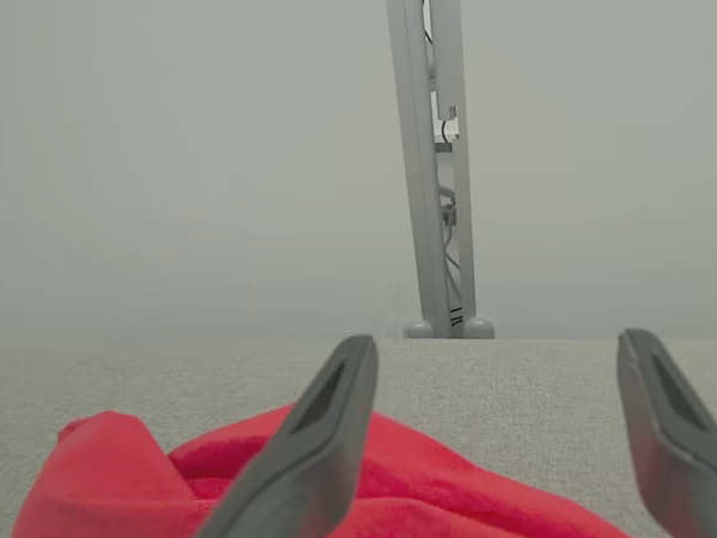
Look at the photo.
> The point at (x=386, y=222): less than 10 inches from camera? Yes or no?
No
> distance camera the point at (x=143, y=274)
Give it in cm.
80.7 centimeters or so.
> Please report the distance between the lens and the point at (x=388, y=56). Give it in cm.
It's roughly 62.7 centimeters from the lens.
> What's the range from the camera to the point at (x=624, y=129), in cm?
The point at (x=624, y=129) sits about 58.5 centimeters away.
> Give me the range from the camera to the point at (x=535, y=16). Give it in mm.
Roughly 571 millimeters.
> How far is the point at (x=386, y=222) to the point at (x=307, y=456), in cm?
It's about 62.3 centimeters.
